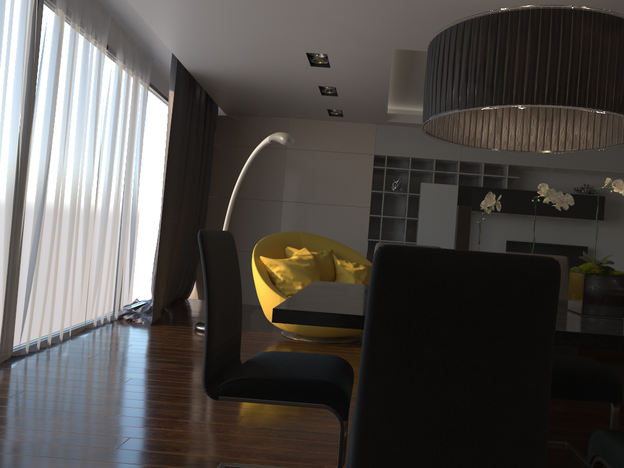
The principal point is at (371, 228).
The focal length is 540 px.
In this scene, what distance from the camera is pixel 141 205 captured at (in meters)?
5.92

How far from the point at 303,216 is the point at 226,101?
1.71 metres

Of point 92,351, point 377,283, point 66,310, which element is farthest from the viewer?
point 66,310

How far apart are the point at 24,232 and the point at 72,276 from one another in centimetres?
76

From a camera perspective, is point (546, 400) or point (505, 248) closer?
point (546, 400)

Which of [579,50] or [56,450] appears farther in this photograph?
[56,450]

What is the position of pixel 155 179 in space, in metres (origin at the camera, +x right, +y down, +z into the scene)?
(-2.55, -0.58, 6.35)

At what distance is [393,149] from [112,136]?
11.4 ft

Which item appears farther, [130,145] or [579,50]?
[130,145]

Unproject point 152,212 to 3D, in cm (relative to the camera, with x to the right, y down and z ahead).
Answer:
(-258, -19, 633)

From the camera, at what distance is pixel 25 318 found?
3579 millimetres

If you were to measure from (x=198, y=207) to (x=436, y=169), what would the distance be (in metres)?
3.19

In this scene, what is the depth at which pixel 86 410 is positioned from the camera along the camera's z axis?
2721 mm

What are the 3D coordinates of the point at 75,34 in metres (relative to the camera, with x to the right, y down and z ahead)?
(-2.17, -1.43, 3.94)

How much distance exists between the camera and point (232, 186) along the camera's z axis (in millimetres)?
7177

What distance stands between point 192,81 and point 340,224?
8.14ft

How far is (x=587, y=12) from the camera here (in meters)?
1.61

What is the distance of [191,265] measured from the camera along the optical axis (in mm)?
6766

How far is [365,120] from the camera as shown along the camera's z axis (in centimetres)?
688

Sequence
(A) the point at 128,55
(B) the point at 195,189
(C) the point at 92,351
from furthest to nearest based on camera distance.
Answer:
(B) the point at 195,189 > (A) the point at 128,55 > (C) the point at 92,351

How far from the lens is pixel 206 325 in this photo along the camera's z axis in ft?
5.95

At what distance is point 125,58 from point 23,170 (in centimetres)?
195

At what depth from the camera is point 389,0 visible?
11.2 ft
